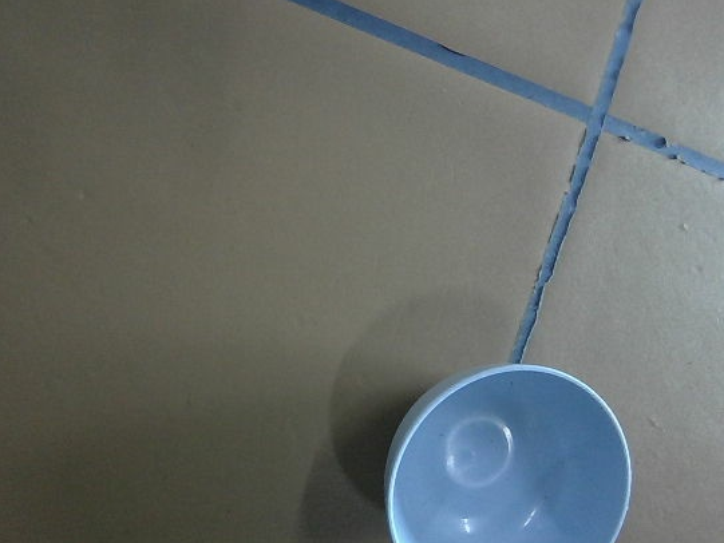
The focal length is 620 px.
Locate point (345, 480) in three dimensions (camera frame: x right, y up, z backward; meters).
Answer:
(-0.009, -0.122, -0.361)

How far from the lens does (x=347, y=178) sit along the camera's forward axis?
34.6 cm

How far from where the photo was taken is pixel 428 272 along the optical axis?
1.188 ft

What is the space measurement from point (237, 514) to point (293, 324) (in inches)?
4.43

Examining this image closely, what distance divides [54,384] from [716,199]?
0.41 metres

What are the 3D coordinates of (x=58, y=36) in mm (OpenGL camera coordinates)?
(-151, 117, -306)

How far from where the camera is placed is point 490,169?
36.5 centimetres

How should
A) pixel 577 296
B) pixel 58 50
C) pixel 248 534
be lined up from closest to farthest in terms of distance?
pixel 58 50 → pixel 248 534 → pixel 577 296

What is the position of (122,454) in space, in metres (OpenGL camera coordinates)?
(-0.129, -0.099, -0.330)

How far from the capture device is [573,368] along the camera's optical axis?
0.39m

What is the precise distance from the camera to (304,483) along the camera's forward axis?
355mm

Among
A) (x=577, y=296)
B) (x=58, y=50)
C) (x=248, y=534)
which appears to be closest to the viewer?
(x=58, y=50)

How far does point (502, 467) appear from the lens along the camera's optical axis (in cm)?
37.0

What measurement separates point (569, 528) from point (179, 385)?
0.23m

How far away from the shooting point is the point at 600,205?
38.4 cm

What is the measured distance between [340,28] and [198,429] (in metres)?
0.23

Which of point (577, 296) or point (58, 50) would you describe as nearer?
point (58, 50)

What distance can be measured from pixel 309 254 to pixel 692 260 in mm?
246

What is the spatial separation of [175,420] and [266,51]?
0.672 feet

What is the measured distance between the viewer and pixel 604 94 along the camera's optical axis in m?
0.38

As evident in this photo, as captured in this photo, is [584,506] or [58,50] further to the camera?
[584,506]

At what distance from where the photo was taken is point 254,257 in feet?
1.11

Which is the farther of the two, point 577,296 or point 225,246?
point 577,296
